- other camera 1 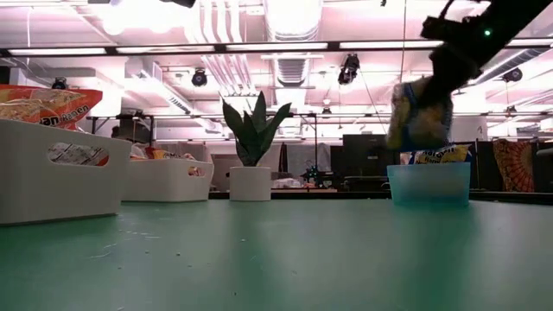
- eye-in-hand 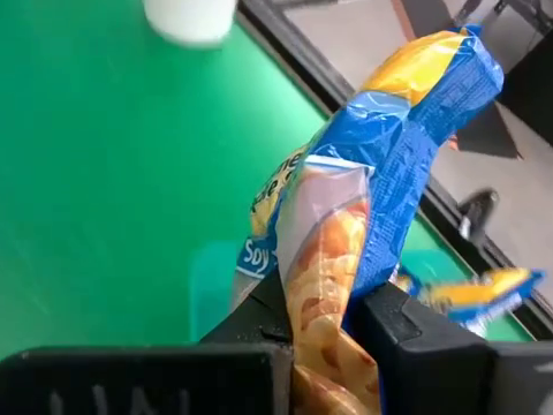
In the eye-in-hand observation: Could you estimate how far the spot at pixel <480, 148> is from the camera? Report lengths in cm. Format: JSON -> {"answer_cm": 193.0}
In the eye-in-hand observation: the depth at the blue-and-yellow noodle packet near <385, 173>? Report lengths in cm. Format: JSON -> {"answer_cm": 8.3}
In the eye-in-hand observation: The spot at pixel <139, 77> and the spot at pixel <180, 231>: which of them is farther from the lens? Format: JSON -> {"answer": "spot at pixel <139, 77>"}
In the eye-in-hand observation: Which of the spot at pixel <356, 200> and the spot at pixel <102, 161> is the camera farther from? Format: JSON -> {"answer": "spot at pixel <102, 161>"}
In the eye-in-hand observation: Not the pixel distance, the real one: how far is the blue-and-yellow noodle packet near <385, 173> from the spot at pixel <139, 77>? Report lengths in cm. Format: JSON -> {"answer_cm": 32.9}
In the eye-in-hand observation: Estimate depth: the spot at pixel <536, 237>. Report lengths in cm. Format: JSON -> {"answer_cm": 170.6}
